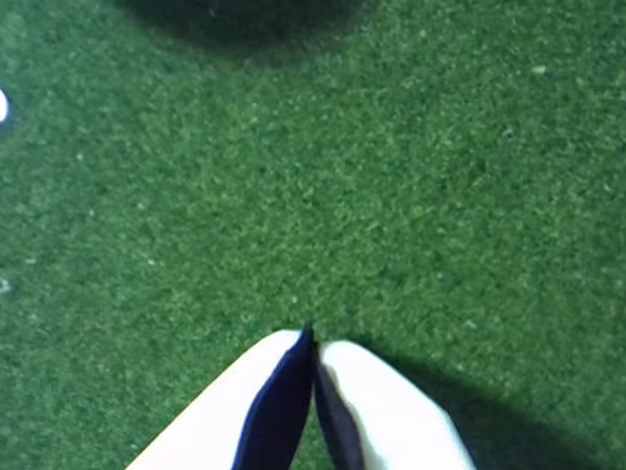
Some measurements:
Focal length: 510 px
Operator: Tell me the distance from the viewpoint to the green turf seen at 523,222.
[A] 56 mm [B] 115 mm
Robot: B
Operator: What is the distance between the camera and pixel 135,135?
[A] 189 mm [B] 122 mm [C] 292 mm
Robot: B
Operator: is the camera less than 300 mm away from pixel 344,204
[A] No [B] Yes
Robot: B
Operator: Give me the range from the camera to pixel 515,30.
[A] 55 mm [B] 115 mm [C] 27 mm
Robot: B
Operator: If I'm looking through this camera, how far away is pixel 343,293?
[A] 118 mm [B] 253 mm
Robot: A
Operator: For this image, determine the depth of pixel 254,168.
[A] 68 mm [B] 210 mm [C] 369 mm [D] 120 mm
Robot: D
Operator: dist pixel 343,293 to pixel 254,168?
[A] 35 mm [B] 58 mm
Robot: A
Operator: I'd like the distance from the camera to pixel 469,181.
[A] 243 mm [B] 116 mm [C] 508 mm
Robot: B
